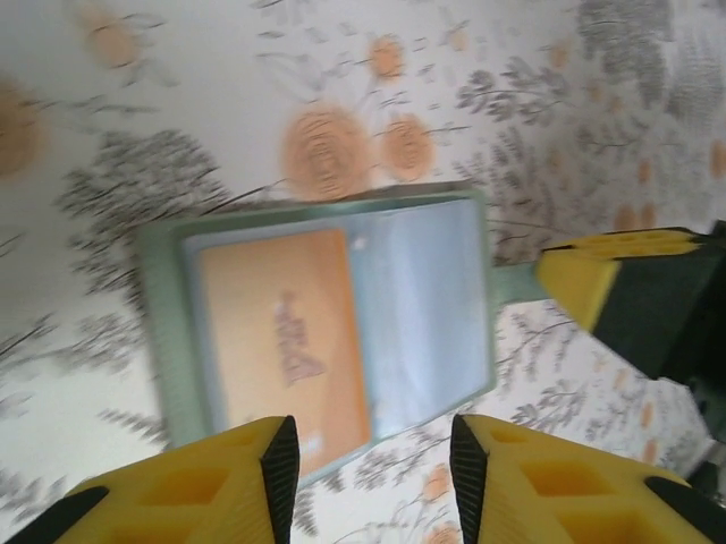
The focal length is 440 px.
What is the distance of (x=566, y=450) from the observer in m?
0.07

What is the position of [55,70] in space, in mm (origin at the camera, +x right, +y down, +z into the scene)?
(-85, -55, 119)

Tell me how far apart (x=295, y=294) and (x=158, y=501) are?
0.10 m

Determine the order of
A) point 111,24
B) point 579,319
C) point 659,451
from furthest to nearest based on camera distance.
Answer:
point 659,451, point 579,319, point 111,24

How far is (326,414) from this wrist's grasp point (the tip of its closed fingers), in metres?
0.08

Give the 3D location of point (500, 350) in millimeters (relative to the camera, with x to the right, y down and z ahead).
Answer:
(74, 43, 244)

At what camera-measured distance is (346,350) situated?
17.0 cm

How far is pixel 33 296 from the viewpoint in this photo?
0.12 meters

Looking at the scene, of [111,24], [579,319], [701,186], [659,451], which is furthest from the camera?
[701,186]

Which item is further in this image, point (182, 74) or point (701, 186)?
point (701, 186)

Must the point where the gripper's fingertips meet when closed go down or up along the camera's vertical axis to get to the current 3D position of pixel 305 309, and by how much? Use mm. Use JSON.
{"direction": "up", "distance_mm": 21}

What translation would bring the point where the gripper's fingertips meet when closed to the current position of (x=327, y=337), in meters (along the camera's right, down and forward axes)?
(-0.017, -0.010, 0.071)

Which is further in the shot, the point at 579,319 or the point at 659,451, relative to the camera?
the point at 659,451

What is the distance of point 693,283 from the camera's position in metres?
0.17

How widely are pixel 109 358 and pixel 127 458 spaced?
3.2 centimetres

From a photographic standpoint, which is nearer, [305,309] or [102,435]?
[102,435]

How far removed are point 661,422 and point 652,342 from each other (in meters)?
0.27

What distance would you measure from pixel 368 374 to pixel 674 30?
400 millimetres

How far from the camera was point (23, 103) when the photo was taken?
11.5cm

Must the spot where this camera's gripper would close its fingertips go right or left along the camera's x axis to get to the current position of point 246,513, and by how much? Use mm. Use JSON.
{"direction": "left", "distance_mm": 18}

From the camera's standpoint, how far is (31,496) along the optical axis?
12.0cm

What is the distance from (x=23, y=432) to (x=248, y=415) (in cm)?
6.3

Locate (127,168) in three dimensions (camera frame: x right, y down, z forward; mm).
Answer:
(-71, -31, 130)

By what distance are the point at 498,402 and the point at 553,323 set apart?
6.6 centimetres

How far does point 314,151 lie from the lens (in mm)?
168

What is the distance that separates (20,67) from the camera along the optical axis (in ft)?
0.38

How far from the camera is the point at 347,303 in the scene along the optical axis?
0.17 metres
